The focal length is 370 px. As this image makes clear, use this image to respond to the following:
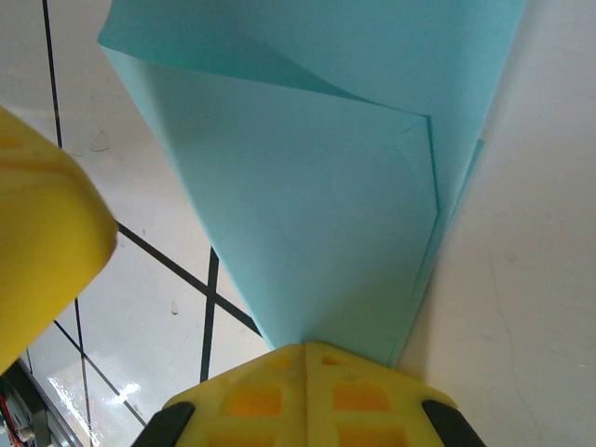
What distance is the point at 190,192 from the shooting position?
4.19 inches

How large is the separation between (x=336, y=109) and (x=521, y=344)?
0.174 ft

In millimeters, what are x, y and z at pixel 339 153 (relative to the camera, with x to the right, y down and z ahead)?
(8, -15, 73)

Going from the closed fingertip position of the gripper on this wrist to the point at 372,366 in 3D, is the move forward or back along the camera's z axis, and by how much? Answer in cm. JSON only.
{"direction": "back", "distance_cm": 1.7}

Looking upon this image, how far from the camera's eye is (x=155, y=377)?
0.15 m

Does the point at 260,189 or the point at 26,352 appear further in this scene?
the point at 26,352

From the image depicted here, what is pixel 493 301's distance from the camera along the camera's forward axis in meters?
0.06

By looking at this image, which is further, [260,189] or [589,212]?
[260,189]

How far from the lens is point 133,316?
0.15 m

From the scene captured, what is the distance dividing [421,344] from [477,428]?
0.02 m

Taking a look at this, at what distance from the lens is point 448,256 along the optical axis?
0.07m

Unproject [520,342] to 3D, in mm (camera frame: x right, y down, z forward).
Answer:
(38, 20, 62)

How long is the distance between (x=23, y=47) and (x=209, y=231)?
12.7 centimetres

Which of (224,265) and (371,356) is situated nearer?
(371,356)

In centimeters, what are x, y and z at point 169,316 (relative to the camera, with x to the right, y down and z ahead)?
(-4.7, 3.3, 13.4)

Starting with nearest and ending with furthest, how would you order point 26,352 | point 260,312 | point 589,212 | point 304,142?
1. point 589,212
2. point 304,142
3. point 260,312
4. point 26,352

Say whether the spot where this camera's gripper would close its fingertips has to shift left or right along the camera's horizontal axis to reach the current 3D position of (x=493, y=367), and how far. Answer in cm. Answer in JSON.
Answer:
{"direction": "right", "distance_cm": 3.3}

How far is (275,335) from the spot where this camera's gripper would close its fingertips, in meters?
0.01

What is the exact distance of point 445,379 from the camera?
0.07 metres

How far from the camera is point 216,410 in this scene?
6.2 centimetres

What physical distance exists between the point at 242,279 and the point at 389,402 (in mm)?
52

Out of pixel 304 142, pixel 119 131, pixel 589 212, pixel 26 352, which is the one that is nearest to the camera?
pixel 589 212

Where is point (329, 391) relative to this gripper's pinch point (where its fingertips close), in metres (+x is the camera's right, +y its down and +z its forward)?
(0.004, -0.004, -0.025)

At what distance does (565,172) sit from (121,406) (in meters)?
0.21

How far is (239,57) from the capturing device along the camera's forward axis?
8.2 centimetres

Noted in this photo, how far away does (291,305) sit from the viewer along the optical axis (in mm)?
93

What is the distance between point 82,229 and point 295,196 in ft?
0.14
